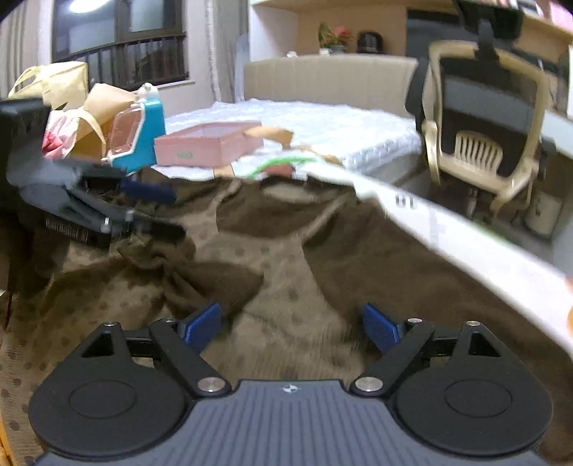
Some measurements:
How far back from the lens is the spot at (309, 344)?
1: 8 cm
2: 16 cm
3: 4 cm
2
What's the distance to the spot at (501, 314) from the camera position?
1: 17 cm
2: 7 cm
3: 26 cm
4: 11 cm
1
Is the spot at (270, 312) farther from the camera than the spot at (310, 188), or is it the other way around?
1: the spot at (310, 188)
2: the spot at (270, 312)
1
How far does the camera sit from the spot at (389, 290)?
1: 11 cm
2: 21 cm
2
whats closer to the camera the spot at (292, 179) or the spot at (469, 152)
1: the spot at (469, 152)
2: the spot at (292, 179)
2
